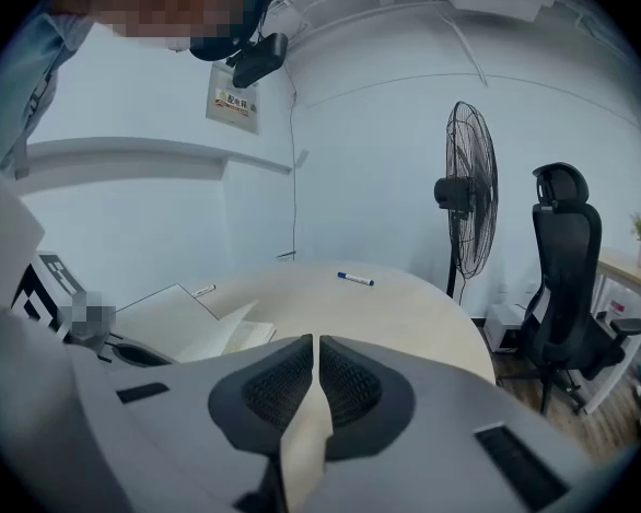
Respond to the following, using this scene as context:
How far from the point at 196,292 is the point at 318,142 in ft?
5.260

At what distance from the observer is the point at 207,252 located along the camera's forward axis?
3.269 feet

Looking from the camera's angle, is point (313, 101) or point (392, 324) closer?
point (392, 324)

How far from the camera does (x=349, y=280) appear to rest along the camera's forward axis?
579mm

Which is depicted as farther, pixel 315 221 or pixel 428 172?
pixel 315 221

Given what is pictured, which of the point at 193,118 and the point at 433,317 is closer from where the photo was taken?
the point at 433,317

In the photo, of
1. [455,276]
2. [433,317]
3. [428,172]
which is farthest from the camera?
[428,172]

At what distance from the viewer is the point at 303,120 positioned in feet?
4.637

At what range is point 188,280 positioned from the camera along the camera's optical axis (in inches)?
34.80

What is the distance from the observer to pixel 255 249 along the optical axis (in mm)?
1259

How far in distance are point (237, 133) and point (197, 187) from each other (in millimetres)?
478

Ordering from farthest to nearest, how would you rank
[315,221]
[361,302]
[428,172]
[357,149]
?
[315,221], [357,149], [428,172], [361,302]

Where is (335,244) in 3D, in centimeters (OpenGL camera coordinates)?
(14.7, 11.9, -162.4)

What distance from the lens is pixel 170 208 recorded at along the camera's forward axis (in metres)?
0.752

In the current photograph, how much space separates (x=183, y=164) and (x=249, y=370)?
49.86 inches

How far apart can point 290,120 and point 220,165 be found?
3.097 feet

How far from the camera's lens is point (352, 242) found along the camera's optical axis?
1.536 metres

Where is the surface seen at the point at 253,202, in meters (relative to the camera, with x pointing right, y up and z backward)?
(-0.527, 0.421, -1.198)

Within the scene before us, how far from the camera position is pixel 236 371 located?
64mm

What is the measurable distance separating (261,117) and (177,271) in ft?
4.465

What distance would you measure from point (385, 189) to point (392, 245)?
48.2 centimetres

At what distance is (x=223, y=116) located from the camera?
33.13 inches

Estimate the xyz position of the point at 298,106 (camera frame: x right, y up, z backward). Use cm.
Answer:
(-23.0, 160.8, -138.6)
